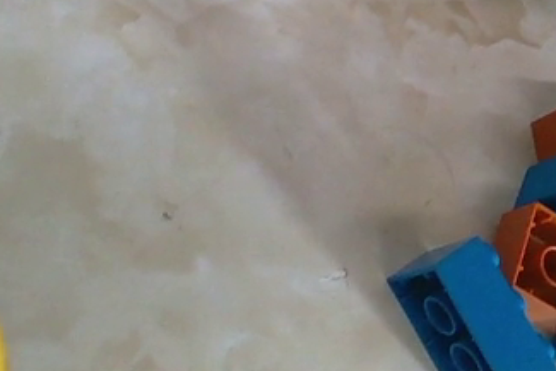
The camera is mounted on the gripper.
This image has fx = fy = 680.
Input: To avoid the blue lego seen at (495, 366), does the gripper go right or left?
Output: Left
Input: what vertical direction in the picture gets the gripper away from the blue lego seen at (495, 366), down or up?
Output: Up
